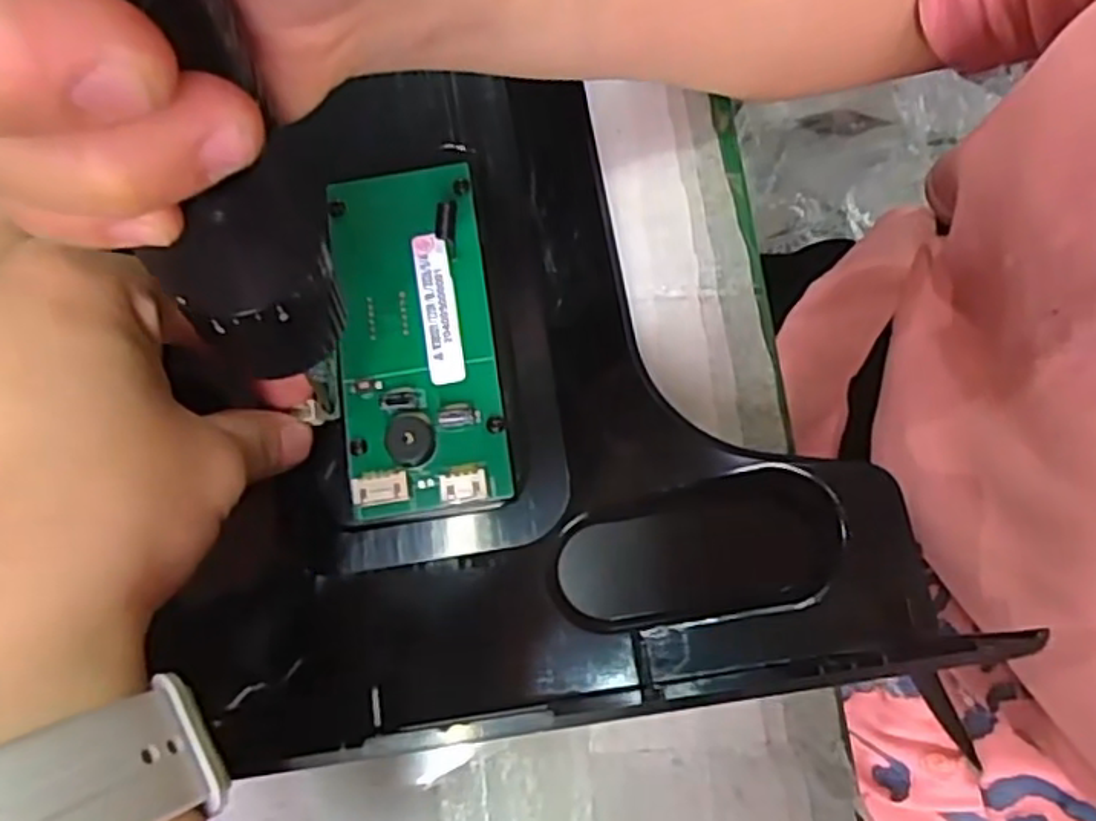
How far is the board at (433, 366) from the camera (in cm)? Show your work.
Edge pixels: (388, 174), (435, 513)
Actual size: about 10.3 cm
Size in pixels = sqrt((435 - 388)^2 + (513 - 174)^2) = 342 px
Focal length: about 850 px
Distance = focal length * actual size / size in pixels = 850 * 10.3 / 342 = 25.6 cm
